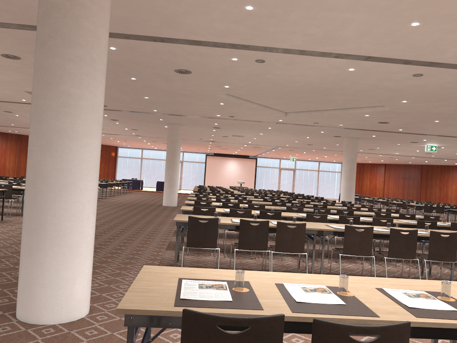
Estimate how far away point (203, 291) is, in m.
2.335
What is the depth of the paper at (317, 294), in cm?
242.0
